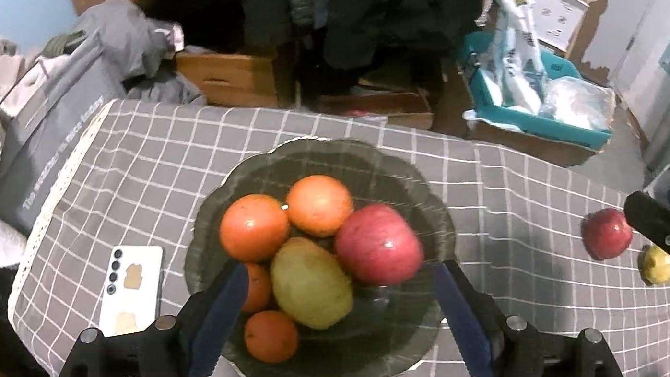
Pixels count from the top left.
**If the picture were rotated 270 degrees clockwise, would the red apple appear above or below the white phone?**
above

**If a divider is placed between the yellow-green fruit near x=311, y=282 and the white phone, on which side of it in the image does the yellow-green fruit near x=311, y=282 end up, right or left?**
right

